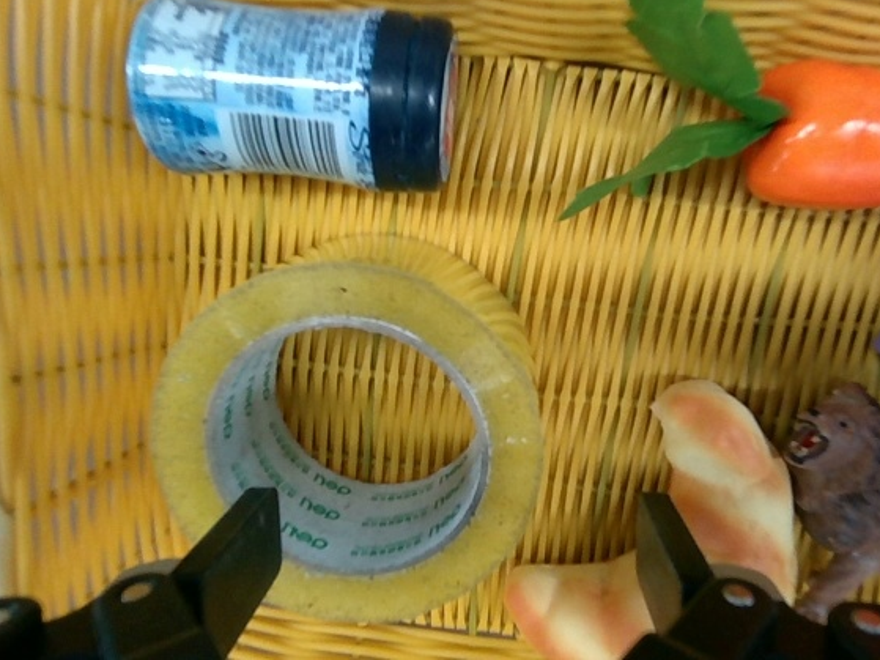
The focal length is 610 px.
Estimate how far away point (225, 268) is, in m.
0.211
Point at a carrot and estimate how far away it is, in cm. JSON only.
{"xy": [869, 136], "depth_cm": 16.6}
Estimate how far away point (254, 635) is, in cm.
22.4
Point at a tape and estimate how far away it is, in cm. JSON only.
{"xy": [372, 550], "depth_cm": 19.2}
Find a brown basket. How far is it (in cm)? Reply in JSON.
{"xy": [695, 281], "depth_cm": 20.8}
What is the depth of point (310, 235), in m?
0.208
